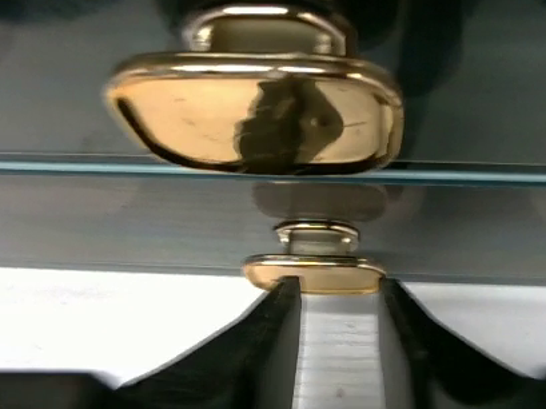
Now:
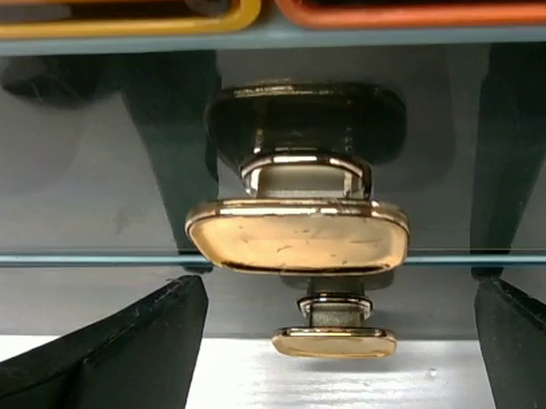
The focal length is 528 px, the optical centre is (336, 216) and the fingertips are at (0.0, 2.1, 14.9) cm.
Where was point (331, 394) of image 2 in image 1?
[313, 336]
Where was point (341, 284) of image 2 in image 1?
[324, 207]
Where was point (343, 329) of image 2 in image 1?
[324, 258]
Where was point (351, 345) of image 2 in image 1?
[333, 277]
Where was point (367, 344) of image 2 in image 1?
[351, 276]
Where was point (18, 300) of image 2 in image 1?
out of view
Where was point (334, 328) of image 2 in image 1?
[314, 256]
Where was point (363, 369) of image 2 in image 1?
[348, 310]
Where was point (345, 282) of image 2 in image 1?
[328, 206]
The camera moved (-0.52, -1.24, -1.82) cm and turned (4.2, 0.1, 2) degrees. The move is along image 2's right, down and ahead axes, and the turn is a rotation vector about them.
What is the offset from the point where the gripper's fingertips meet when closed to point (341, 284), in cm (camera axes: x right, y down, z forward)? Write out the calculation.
Match in image 1: (324, 207)
Lens distortion: small
Without the rotation = (324, 207) rotated by (-4.2, -0.1, -2) degrees = (323, 246)
Parallax in y = 246 - 284 = -38 px
Pixels from centre = 246 - 216 = 30 px
Depth = (focal length * move down - pixels from centre * move ahead) / parallax = (528 * (-1.24) - 30 * (-1.82)) / (-38) = (-654.72 - (-54.6)) / (-38) = -600.12 / (-38) = 15.8 cm
Right of the camera = (x - centre x) * depth / focal length = (341 - 336) * 15.8 / 528 = 0.1 cm
Down from the camera = (y - centre y) * depth / focal length = (284 - 216) * 15.8 / 528 = 2.0 cm
Offset = (right, down, depth) - fingertips = (0.1, 2.0, 15.8) - (0.0, 2.1, 14.9) = (0.1, -0.1, 0.9) cm
Between the fingers? maybe
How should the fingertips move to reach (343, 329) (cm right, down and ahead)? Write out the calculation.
Match in image 1: (324, 258)
Lens distortion: small
Without the rotation = (324, 258) rotated by (-4.2, -0.1, -2) degrees = (325, 298)
Parallax in y = 298 - 329 = -31 px
Pixels from centre = 298 - 216 = 82 px
Depth = (focal length * move down - pixels from centre * move ahead) / parallax = (528 * (-1.24) - 82 * (-1.82)) / (-31) = (-654.72 - (-149.24)) / (-31) = -505.48 / (-31) = 16.3 cm
Right of the camera = (x - centre x) * depth / focal length = (343 - 336) * 16.3 / 528 = 0.2 cm
Down from the camera = (y - centre y) * depth / focal length = (329 - 216) * 16.3 / 528 = 3.5 cm
Offset = (right, down, depth) - fingertips = (0.2, 3.5, 16.3) - (0.0, 2.1, 14.9) = (0.2, 1.4, 1.4) cm
Between the fingers? no
